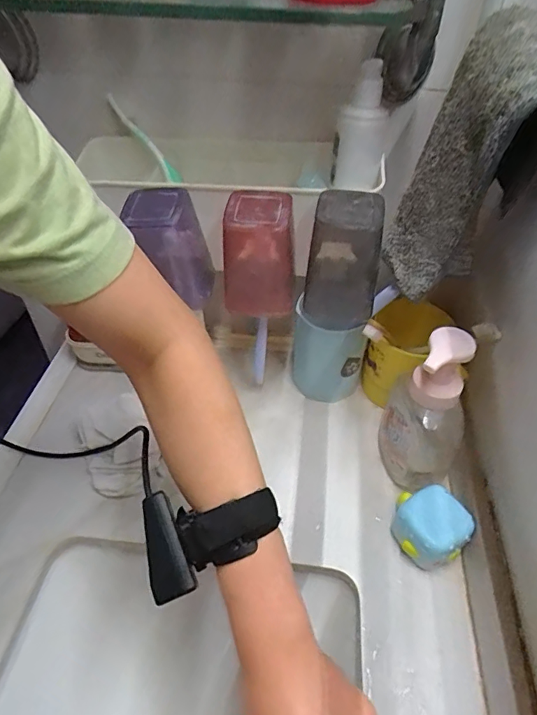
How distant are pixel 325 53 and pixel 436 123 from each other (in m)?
0.122

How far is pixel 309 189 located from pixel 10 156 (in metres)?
0.250

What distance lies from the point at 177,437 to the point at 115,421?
21.1 centimetres

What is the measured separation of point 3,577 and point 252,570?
0.860 ft

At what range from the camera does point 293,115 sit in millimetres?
448

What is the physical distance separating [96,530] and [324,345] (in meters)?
0.284

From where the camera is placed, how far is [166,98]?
0.456 meters

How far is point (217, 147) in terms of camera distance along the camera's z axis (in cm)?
45.9

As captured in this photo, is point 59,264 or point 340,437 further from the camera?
point 340,437

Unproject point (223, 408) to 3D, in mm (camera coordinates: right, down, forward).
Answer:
(-30, 35, 316)

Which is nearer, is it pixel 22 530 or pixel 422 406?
pixel 422 406

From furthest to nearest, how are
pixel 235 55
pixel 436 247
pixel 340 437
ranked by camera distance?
pixel 340 437, pixel 235 55, pixel 436 247

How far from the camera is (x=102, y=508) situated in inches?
17.82

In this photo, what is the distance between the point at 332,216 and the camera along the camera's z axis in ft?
1.258

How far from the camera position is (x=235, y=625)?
298 millimetres

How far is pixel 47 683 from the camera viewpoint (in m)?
0.427

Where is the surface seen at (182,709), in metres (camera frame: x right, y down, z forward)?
(-0.082, 0.338, 0.451)

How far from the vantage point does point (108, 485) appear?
46.2 cm

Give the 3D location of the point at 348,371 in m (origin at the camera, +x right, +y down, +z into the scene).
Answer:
(0.087, 0.015, 0.513)

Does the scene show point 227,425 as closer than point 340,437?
Yes

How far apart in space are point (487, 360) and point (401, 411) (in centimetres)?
9.0

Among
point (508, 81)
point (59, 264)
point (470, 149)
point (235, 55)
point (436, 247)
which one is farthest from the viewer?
point (235, 55)

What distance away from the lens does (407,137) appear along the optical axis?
49.2 centimetres
